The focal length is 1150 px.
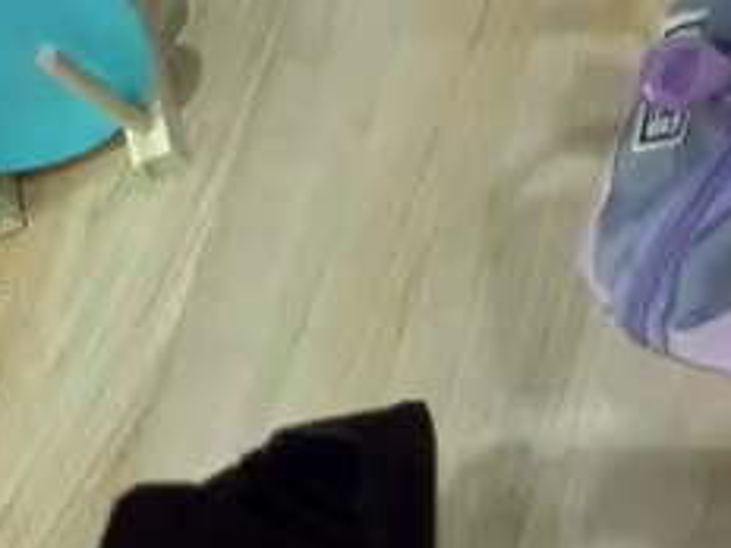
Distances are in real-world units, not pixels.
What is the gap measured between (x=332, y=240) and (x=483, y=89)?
0.235ft

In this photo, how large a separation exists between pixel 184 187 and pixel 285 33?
0.066m

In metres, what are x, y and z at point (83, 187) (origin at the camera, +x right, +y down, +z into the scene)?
(-0.102, -0.031, 0.429)

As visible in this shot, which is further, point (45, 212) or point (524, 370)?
point (45, 212)

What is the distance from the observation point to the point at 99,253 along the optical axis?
1.374 ft

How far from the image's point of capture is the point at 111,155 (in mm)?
428

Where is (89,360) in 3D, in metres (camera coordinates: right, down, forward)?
(-0.096, 0.031, 0.408)

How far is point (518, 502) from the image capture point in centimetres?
34.7

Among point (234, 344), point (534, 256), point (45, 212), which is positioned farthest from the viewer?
point (45, 212)

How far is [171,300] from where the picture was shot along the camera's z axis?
40.4cm

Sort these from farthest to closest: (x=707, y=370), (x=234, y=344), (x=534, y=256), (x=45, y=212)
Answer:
(x=45, y=212)
(x=234, y=344)
(x=534, y=256)
(x=707, y=370)

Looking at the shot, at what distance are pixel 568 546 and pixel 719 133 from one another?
0.137 metres

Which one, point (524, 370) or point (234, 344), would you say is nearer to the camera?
point (524, 370)

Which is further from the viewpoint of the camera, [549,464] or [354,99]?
[354,99]

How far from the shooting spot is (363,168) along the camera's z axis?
0.394m

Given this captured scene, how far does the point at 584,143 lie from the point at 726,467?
0.113 meters

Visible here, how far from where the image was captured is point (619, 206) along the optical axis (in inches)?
12.42

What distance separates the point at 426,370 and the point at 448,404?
14 mm

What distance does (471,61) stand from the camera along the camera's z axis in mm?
393

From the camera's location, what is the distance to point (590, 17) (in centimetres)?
38.3

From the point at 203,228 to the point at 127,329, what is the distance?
0.044 metres

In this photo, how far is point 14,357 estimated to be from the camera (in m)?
0.418

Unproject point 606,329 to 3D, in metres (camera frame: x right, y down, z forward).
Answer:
(0.075, 0.017, 0.353)
